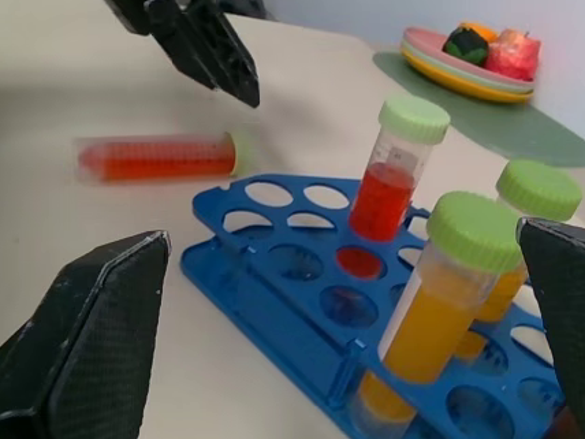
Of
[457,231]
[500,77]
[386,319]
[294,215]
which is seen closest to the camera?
[457,231]

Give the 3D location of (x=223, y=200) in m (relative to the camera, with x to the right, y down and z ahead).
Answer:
(-0.037, -0.010, 0.291)

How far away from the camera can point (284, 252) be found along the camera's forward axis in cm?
27.2

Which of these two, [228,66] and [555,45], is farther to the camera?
[555,45]

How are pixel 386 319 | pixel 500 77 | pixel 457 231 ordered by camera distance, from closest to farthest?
pixel 457 231, pixel 386 319, pixel 500 77

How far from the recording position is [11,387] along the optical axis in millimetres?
58

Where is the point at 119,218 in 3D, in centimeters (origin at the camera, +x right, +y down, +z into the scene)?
(-10.2, -0.1, 31.8)

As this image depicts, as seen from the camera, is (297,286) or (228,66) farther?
(228,66)

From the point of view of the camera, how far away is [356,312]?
25.2 centimetres

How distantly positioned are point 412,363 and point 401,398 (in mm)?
15

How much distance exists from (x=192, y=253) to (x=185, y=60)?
128 mm

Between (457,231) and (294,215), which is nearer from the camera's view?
(457,231)

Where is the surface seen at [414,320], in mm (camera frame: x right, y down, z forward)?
(47, 39, 207)

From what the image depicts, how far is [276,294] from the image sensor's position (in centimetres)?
25.4

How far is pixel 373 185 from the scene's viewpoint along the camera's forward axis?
0.285m

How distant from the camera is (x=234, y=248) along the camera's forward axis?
262mm

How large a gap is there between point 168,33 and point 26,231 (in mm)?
143

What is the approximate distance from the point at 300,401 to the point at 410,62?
0.553m

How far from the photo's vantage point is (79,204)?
320mm

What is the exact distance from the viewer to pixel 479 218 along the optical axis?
0.187 m

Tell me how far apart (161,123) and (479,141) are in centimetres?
34.5

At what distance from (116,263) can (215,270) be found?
0.222 meters

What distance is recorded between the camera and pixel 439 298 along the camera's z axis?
0.197 m
